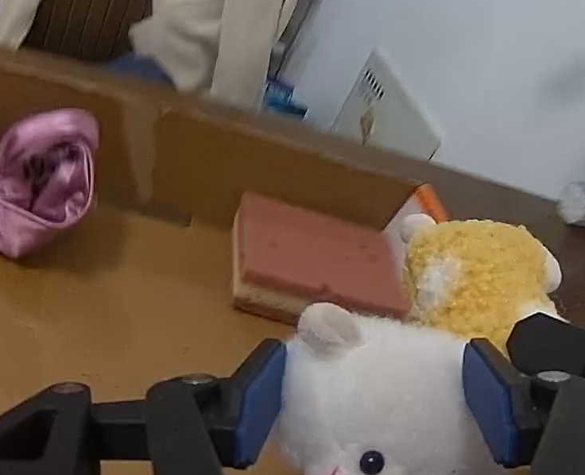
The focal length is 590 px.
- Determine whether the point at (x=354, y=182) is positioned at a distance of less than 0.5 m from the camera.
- yes
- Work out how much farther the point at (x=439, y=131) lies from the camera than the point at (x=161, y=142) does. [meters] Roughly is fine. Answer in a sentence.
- The point at (x=439, y=131) sits deeper in the scene than the point at (x=161, y=142), by 0.79 m.
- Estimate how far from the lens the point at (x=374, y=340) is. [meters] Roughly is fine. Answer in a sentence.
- The z-distance from the camera to the point at (x=374, y=340) is 0.14 m.
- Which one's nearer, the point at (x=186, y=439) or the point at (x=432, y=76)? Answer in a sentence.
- Comparing the point at (x=186, y=439) with the point at (x=432, y=76), the nearer to the camera is the point at (x=186, y=439).
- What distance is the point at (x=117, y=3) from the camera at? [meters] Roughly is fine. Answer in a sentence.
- The depth of the point at (x=117, y=3) is 0.86 m.
